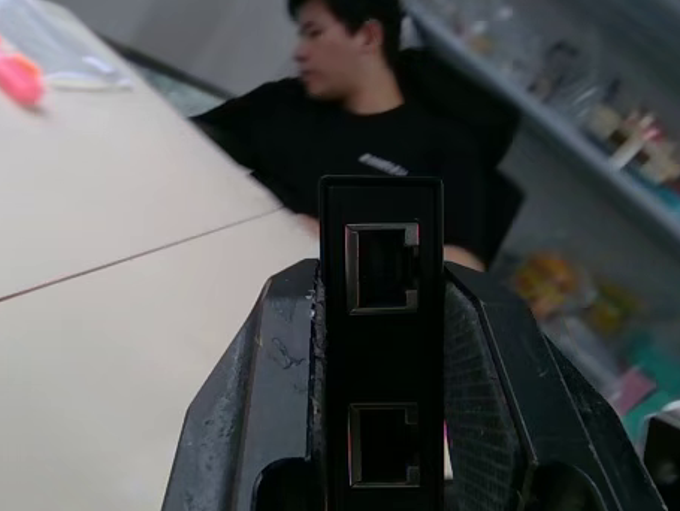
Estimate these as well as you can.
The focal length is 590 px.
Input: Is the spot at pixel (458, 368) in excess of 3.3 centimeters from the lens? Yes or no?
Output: yes
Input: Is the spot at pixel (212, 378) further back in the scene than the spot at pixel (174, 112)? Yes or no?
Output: no
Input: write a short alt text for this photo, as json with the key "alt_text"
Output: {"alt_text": "a robot gripper holding a black device with two square ports, with a blurry person sitting at a table behind it"}
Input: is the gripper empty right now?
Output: no, it's holding something
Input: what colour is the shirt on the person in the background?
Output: black
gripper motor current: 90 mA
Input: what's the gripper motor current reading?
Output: the gripper motor current is 90 mA.
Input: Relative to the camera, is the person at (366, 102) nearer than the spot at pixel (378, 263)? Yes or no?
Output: no
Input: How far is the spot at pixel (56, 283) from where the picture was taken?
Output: Approximately 30.8 centimeters.
